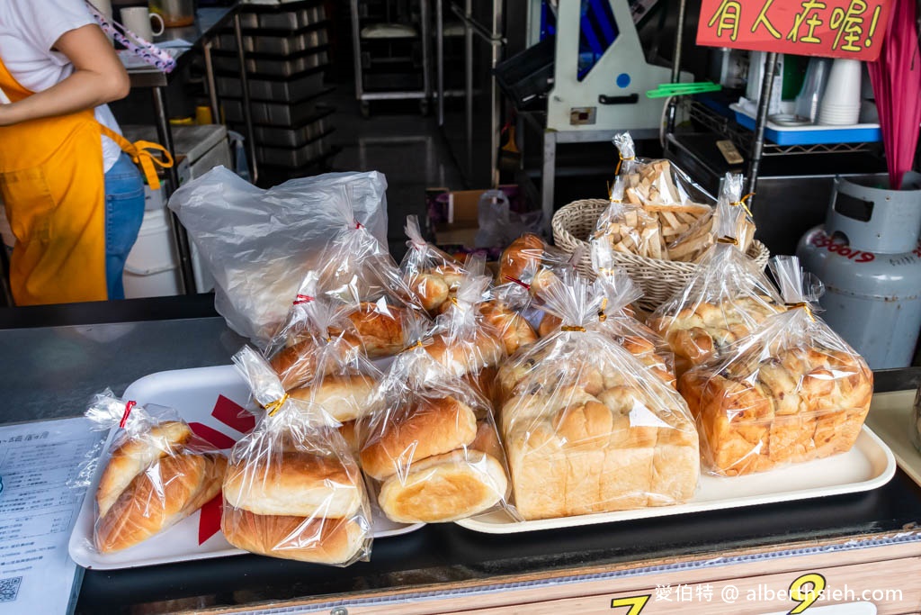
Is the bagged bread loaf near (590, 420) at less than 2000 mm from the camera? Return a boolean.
true
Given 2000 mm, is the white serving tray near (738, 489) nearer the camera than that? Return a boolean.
true
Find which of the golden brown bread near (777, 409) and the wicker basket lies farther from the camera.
wicker basket
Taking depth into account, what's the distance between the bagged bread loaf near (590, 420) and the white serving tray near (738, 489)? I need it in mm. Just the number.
157
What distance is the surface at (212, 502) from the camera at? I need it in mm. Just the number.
947
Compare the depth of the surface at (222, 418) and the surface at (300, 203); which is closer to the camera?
surface at (222, 418)
